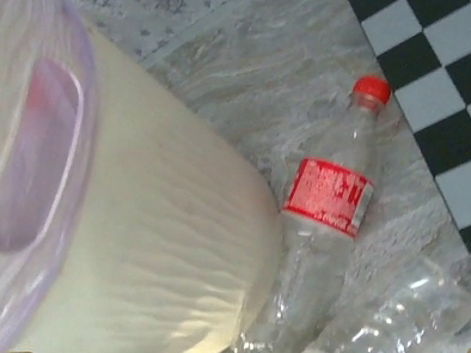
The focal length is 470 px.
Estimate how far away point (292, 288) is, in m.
0.40
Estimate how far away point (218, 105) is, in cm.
51.7
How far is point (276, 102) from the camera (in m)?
0.48
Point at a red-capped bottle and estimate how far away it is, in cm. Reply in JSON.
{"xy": [323, 207], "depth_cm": 34.8}
